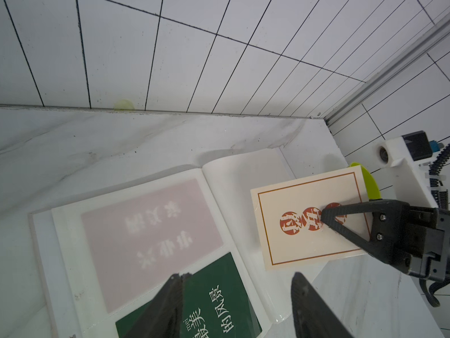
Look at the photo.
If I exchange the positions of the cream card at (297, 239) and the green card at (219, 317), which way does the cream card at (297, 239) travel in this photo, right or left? left
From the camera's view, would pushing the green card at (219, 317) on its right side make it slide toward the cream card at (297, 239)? no
